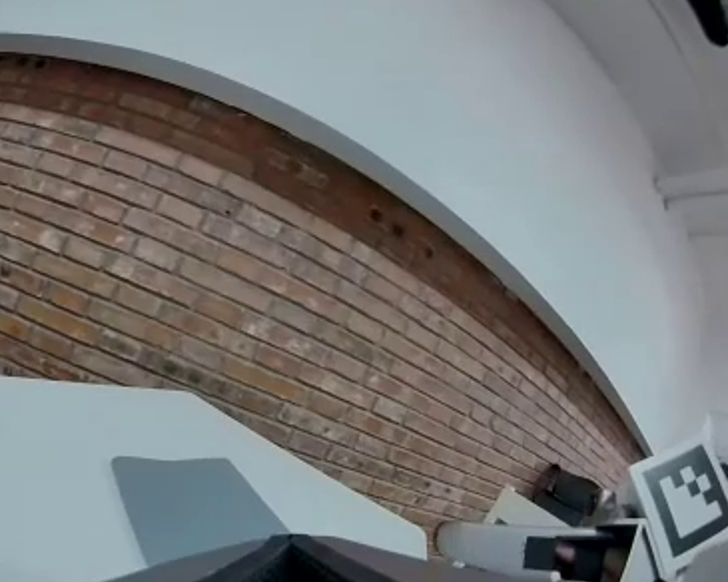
Can you see whether the notebook near [190, 505] or the spot at [475, 547] is farther from the camera? Format: JSON
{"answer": "notebook near [190, 505]"}
Which is the more faraway one, the spot at [373, 337] or the spot at [445, 264]? Format: JSON
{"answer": "spot at [445, 264]"}
What's the distance from my viewpoint to the spot at [4, 455]? (in cm) No need to be exact. Format: JSON
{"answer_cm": 12}
So how far away from us is the spot at [130, 487] in this picture? (in cm) No need to be exact. Format: JSON
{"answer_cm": 19}
